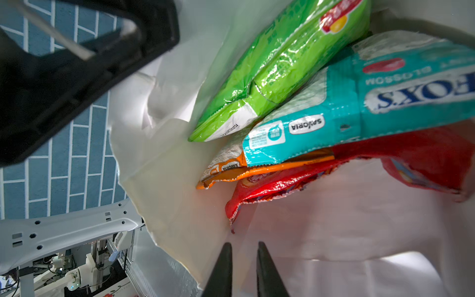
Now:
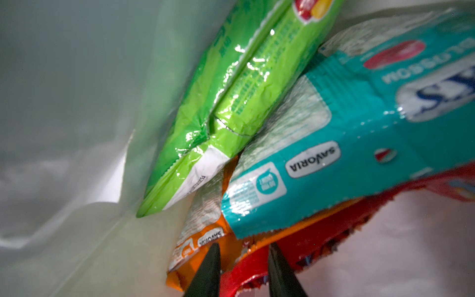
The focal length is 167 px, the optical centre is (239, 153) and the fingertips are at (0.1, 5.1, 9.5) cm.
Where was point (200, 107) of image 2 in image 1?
[246, 74]
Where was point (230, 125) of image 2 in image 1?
[263, 91]
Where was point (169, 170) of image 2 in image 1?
[216, 113]
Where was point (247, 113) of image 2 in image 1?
[276, 85]
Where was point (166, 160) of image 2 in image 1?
[215, 106]
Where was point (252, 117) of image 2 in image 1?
[278, 89]
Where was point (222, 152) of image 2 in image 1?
[253, 110]
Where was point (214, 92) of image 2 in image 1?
[258, 66]
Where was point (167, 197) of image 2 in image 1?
[210, 132]
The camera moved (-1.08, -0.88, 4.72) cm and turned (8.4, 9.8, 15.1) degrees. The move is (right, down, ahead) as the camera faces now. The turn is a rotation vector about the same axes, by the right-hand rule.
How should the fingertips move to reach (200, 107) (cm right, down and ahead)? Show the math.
Match in image 1: (246, 74)
Lens distortion: small
Without the rotation = (246, 74) rotated by (-8.4, -9.8, -15.1) degrees = (201, 105)
Disparity in y = 105 - 107 = -2 px, too small to triangulate
Estimated depth: about 9.3 cm
Right of the camera: about -2.2 cm
Down from the camera: about -2.4 cm
From the fingertips = (right, down, depth) - fingertips = (-2.2, -2.4, 9.3) - (0.1, 5.1, 9.5) = (-2.3, -7.5, -0.2) cm
Between the fingers? no
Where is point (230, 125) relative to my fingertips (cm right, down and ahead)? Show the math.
Match in image 1: (263, 91)
Lens distortion: small, but non-square pixels can throw off triangulation
Estimated depth: about 8.8 cm
Right of the camera = (x - centre x) * depth / focal length = (230 - 239) * 8.8 / 167 = -0.5 cm
Down from the camera = (y - centre y) * depth / focal length = (125 - 153) * 8.8 / 167 = -1.5 cm
From the fingertips = (right, down, depth) - fingertips = (-0.5, -1.5, 8.8) - (0.1, 5.1, 9.5) = (-0.6, -6.6, -0.7) cm
Between the fingers? no
